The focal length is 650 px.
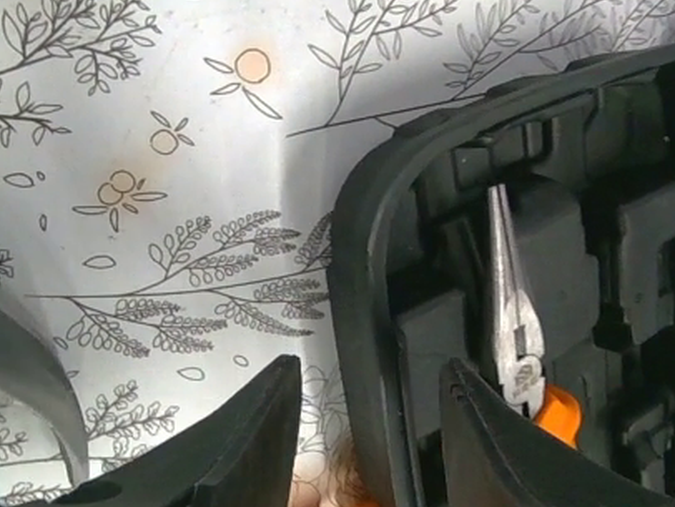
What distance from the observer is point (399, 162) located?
0.481ft

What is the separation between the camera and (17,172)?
0.448 feet

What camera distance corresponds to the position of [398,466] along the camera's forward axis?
164mm

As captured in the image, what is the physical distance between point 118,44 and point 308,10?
0.045 meters

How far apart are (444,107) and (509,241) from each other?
0.047m

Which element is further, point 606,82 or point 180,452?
point 606,82

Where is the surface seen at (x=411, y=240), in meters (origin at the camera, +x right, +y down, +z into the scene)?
(0.020, -0.004, 0.177)

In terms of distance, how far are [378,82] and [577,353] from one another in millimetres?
124

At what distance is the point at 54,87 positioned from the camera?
0.136m

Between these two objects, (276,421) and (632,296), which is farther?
(632,296)

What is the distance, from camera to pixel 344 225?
0.507 ft

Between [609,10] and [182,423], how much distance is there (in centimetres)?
18.3

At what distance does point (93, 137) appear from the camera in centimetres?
14.2

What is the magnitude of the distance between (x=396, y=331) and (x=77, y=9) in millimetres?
98

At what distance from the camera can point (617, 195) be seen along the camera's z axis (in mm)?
202

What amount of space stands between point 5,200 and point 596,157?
0.566ft

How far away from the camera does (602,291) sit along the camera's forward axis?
0.684 ft

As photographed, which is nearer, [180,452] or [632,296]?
[180,452]

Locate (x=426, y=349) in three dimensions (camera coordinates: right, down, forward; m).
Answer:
(0.023, 0.025, 0.165)

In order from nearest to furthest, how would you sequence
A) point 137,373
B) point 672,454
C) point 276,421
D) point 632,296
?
1. point 276,421
2. point 137,373
3. point 632,296
4. point 672,454

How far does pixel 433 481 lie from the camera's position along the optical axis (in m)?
0.174

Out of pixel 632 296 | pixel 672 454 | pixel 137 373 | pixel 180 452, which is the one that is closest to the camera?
pixel 180 452

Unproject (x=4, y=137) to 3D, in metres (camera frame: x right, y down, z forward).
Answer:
(-0.066, -0.023, 0.134)
